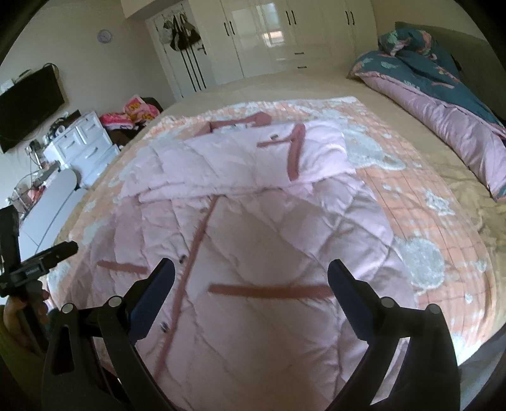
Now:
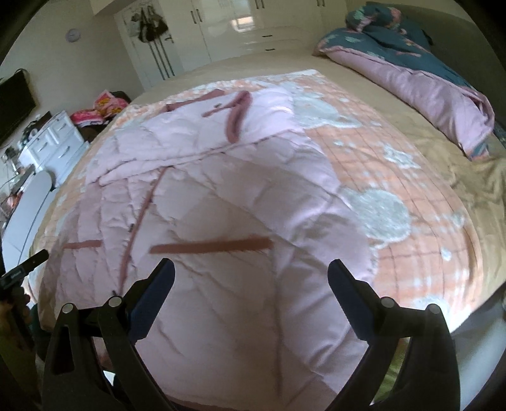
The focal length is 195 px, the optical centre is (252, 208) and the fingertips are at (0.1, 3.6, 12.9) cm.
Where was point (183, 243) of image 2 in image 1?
[249, 287]
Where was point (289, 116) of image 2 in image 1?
[345, 157]
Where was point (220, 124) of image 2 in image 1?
[280, 159]
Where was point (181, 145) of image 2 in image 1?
[237, 176]
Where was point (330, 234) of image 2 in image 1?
[388, 286]
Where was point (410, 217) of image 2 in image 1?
[444, 265]
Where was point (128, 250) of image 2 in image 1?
[183, 284]
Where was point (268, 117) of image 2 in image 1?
[325, 156]
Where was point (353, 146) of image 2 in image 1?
[399, 191]
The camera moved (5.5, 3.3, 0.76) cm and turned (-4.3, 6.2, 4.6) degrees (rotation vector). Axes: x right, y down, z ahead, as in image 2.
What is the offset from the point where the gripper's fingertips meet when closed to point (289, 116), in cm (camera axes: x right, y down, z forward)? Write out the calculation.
Same point in image 1: (345, 157)
Lens distortion: too large to triangulate
Estimated depth ≈ 30.3 cm
Right of the camera ≈ 6.5 cm
Down from the camera ≈ -15.7 cm
From the fingertips = (right, down, depth) − fingertips = (6.5, -15.7, 30.3) − (0.1, 3.6, 12.9) = (6.4, -19.3, 17.4) cm
Would the fingertips close on that exact spot? no
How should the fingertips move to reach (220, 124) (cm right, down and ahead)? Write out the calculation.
Same point in image 1: (280, 159)
Lens distortion: too large to triangulate
Estimated depth ≈ 28.5 cm
Right of the camera ≈ -5.0 cm
Down from the camera ≈ -13.3 cm
From the fingertips = (right, down, depth) − fingertips = (-5.0, -13.3, 28.5) − (0.1, 3.6, 12.9) = (-5.1, -16.9, 15.6) cm
Would the fingertips close on that exact spot? no
